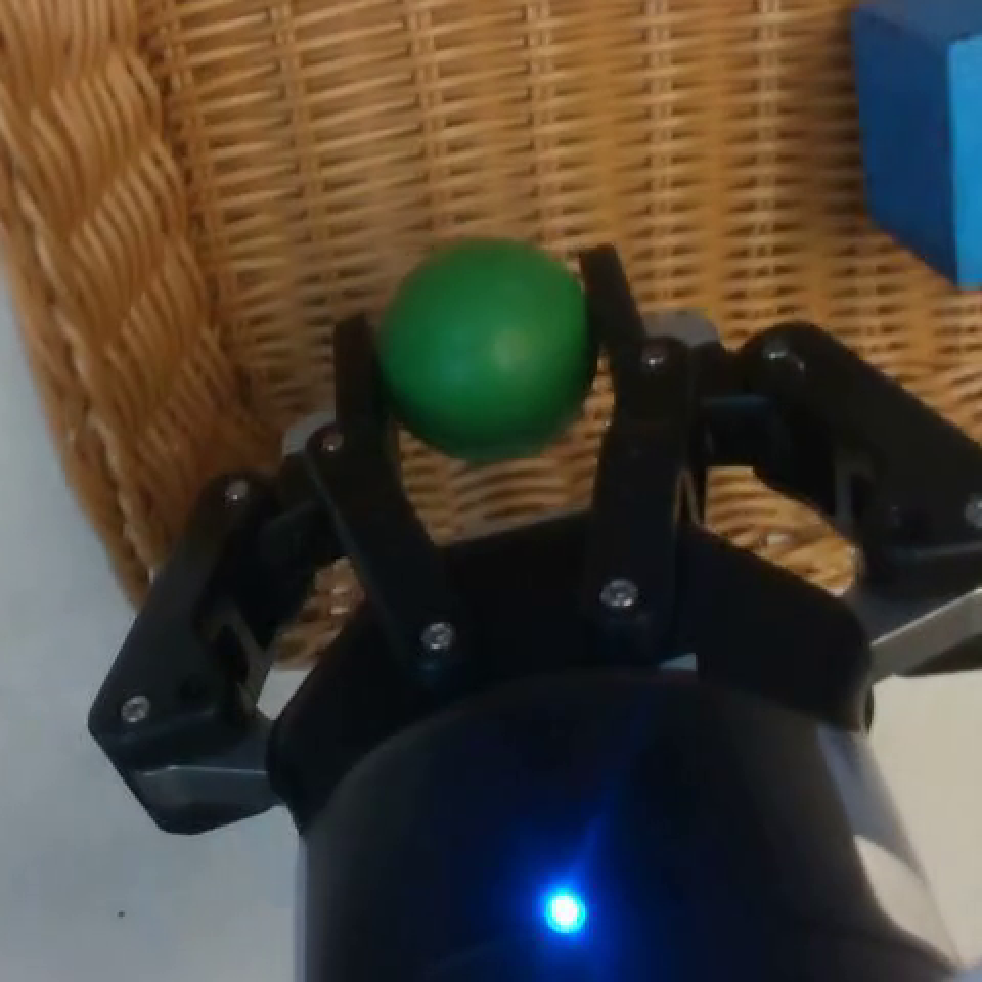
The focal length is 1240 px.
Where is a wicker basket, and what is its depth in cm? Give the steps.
Position in the image: (215, 179)
Opposite edges: (17, 301), (855, 143)
Apparent size = sqrt((855 - 17)^2 + (301 - 143)^2) = 853 px
Real size ≈ 19.2 cm
Depth = focal length * real size / apparent size = 1240 * 19.2 / 853 = 27.9 cm
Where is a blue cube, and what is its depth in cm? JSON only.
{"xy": [919, 50], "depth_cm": 24.3}
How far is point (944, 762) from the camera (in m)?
0.389
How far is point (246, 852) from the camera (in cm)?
41.0
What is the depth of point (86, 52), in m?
0.261
